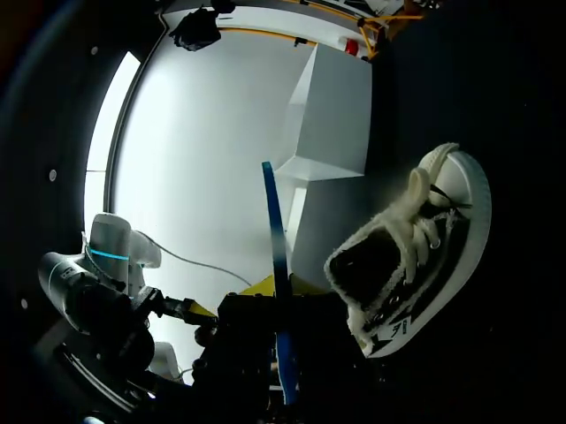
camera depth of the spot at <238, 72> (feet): 4.4
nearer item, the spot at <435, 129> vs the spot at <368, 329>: spot at <368, 329>
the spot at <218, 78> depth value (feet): 4.3
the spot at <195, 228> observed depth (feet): 4.9
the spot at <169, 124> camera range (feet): 4.3
